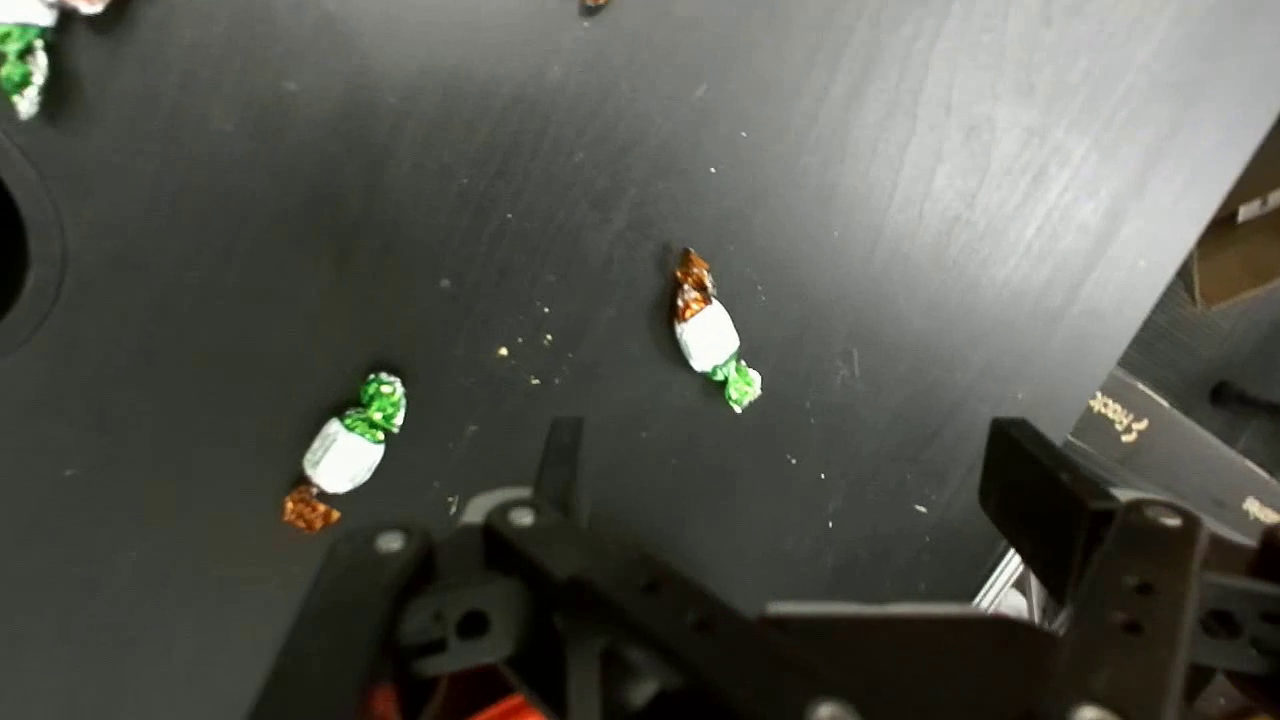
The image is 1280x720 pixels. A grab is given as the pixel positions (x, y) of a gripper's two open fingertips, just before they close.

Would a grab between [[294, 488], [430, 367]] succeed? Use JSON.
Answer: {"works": false, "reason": "slips"}

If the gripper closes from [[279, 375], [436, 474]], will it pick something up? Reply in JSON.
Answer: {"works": true}

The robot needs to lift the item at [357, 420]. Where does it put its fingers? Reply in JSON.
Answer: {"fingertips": [[305, 394], [413, 459]]}

